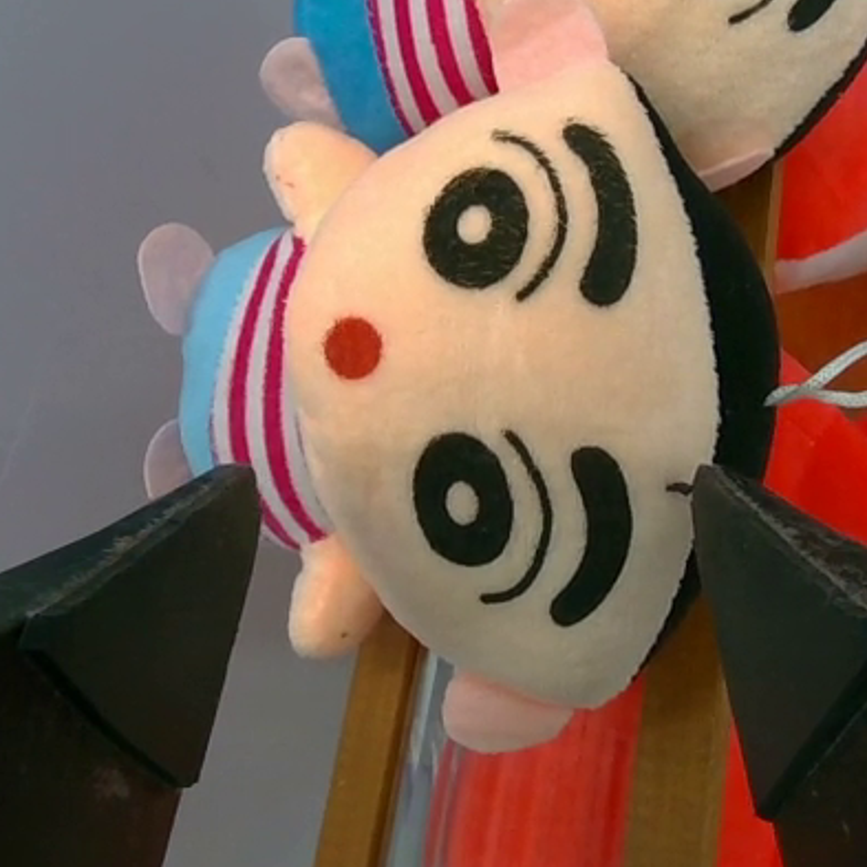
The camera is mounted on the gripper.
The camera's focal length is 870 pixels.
> Compute the distance from the fingertips to the plush toy @ (473, 378). Use centimetres. Just the number.
1.8
